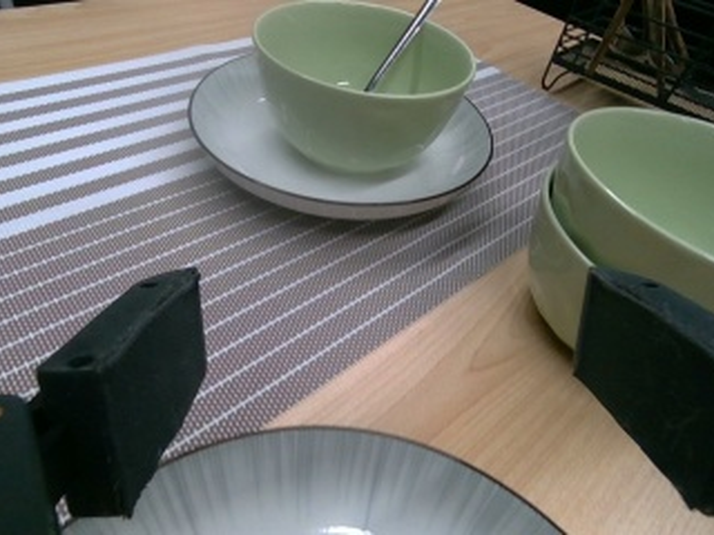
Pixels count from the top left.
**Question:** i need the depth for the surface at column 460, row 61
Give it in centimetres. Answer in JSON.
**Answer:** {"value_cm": 30.1}

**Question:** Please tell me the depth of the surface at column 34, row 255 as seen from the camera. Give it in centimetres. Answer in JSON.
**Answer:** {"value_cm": 21.8}

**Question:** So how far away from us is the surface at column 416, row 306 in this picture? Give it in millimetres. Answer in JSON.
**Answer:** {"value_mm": 255}

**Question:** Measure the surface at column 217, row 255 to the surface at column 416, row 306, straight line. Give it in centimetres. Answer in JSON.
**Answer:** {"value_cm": 10.9}

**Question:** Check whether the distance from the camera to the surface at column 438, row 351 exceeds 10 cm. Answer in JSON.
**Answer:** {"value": true}

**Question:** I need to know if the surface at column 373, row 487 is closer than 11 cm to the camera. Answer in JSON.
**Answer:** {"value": false}

